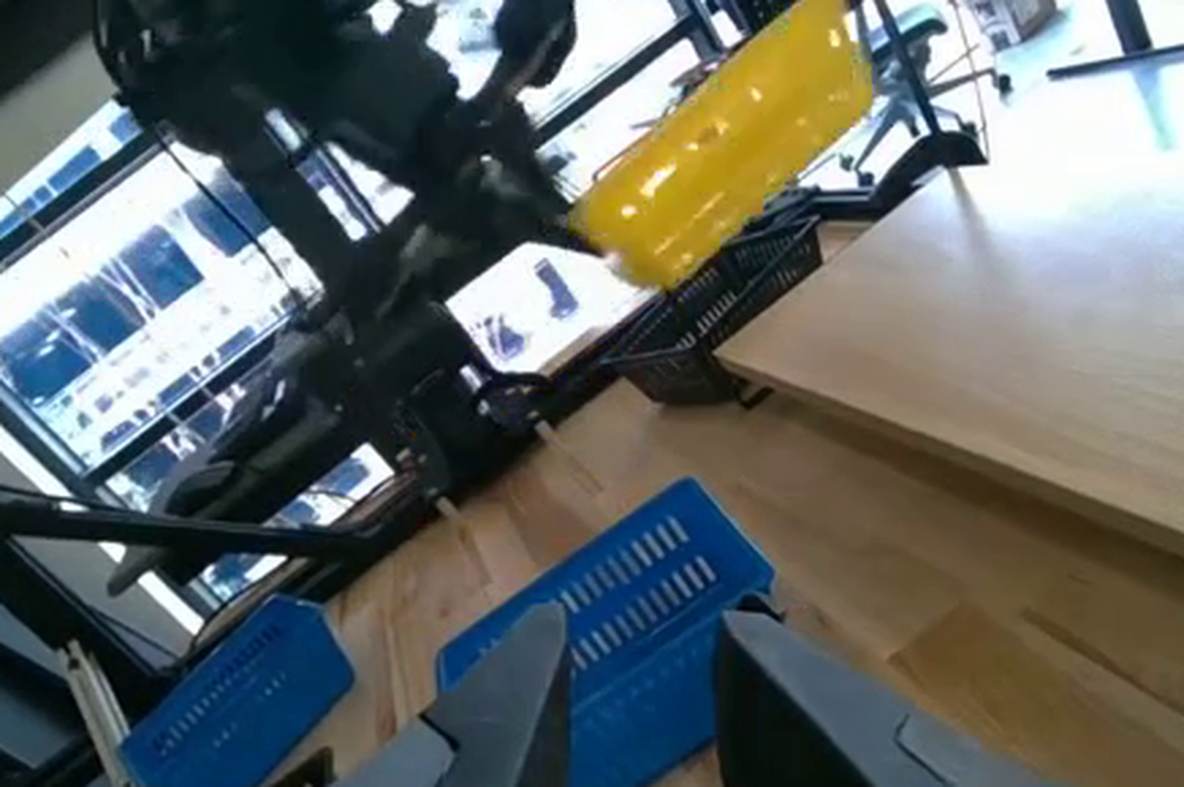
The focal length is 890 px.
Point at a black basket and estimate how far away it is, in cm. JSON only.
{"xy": [663, 359], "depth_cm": 60.8}
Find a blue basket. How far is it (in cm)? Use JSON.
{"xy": [248, 704], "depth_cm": 57.5}
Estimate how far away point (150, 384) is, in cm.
348.2
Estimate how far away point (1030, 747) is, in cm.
27.6
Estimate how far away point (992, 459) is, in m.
0.32
